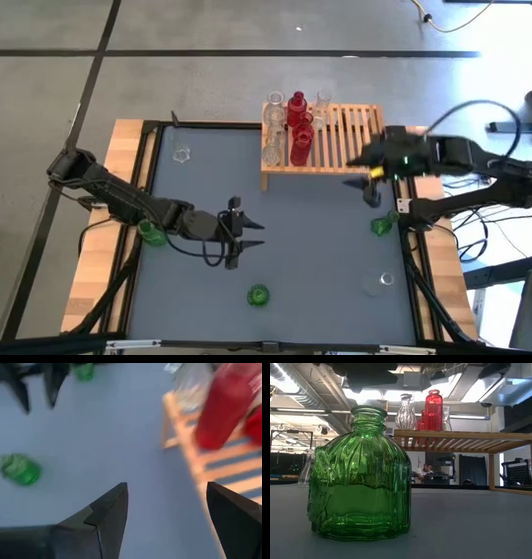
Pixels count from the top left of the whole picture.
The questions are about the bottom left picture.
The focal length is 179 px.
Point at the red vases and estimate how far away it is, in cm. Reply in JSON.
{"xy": [224, 412], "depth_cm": 19.8}
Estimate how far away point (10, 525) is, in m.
0.390
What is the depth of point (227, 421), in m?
0.209
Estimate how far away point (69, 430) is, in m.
0.503
